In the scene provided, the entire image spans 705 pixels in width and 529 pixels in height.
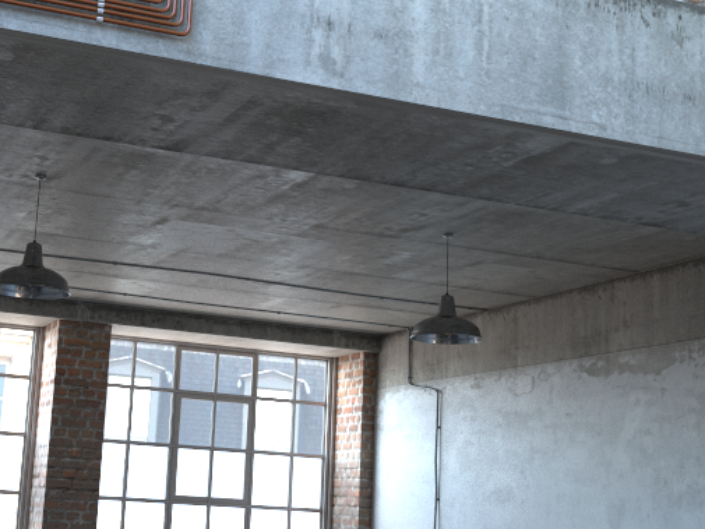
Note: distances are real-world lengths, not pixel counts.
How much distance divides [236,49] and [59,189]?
3889 millimetres

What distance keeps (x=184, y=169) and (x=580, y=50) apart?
3047 mm

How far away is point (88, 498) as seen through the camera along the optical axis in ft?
40.0

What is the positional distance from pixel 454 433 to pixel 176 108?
789 cm

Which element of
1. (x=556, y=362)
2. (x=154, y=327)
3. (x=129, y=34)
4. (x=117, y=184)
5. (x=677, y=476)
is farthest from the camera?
(x=154, y=327)

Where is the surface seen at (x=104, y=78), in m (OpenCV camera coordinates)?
(-0.92, -0.69, 4.52)

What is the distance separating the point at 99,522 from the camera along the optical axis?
12993 mm

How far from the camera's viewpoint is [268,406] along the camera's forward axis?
14.1 m

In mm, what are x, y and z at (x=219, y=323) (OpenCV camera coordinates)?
(-1404, 620, 13035)

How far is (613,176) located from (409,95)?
1337 mm

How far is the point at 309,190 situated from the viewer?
25.8ft

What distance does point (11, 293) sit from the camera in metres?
7.70

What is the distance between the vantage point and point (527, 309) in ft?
37.2

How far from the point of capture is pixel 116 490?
13.1 m

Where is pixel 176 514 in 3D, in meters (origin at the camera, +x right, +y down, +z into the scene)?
(-1.91, 2.72, 13.38)

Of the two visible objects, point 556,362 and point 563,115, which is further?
point 556,362

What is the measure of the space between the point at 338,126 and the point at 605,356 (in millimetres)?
5793

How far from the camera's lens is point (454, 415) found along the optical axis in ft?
40.2

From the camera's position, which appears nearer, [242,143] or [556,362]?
[242,143]

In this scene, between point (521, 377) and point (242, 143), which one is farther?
point (521, 377)

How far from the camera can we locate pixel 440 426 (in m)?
12.5

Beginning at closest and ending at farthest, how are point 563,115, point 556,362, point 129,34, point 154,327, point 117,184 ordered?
point 129,34 < point 563,115 < point 117,184 < point 556,362 < point 154,327

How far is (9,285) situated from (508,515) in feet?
17.8
